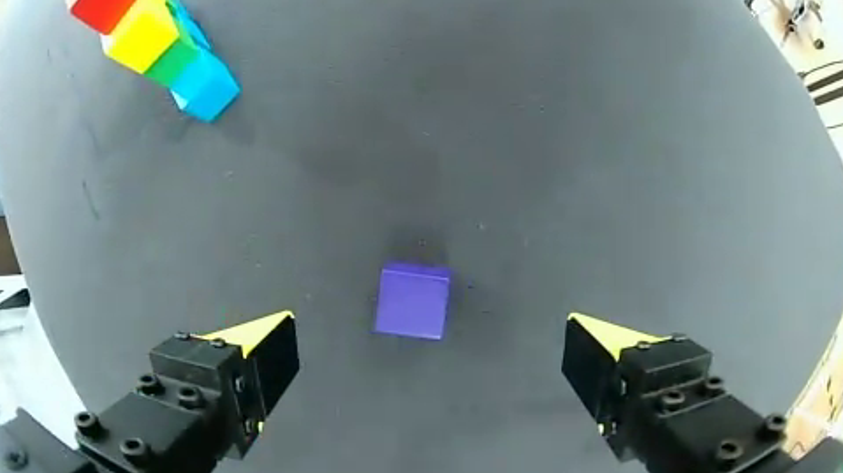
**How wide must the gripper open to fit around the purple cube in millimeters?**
32

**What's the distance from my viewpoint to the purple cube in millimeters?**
158

